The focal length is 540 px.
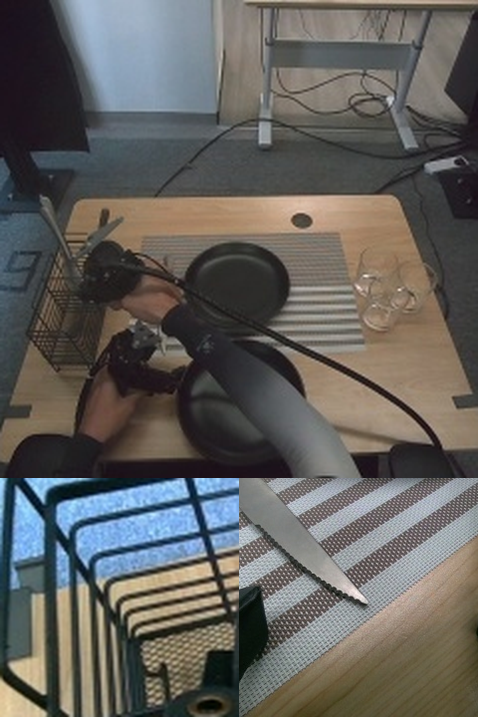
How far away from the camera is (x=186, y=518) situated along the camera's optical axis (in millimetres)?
1181

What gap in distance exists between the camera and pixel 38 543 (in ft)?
4.008

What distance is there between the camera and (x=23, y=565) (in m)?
0.368

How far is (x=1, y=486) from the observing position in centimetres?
134.4

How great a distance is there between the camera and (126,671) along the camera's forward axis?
0.251m

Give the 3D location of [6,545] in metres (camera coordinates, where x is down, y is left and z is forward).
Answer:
(-0.013, 0.027, 0.146)

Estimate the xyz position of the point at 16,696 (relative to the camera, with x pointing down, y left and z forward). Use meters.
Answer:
(0.051, 0.050, 0.300)

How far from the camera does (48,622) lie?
156 mm

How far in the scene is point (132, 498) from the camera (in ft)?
3.988

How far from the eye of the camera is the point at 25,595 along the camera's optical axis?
330 mm

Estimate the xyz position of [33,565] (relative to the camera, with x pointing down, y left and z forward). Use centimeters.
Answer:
(-2.1, 5.1, 36.6)

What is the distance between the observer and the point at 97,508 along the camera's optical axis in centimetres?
123.3
